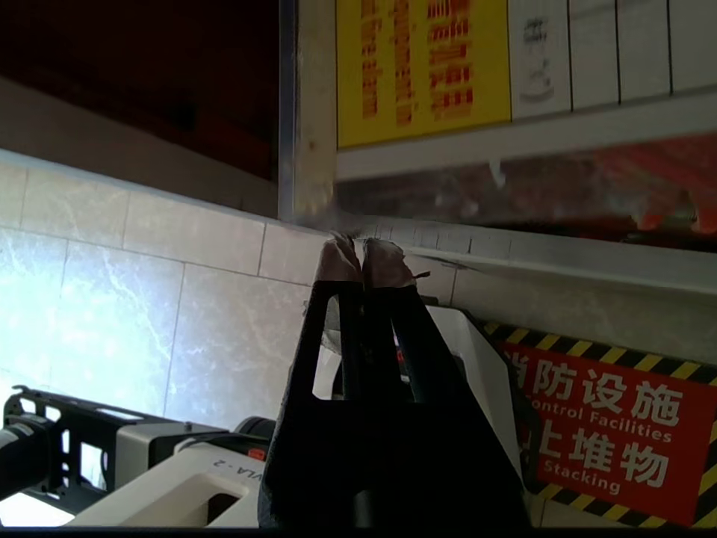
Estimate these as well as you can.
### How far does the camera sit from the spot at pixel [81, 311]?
I'd estimate 192.5 cm.

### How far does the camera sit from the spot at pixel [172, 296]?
I'd estimate 173.7 cm.

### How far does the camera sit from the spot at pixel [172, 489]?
I'd estimate 45.7 cm.

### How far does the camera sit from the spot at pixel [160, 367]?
I'd estimate 174.3 cm.

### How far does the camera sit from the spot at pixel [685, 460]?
I'd estimate 107.8 cm.

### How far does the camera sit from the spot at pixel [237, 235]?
I'd estimate 162.3 cm.

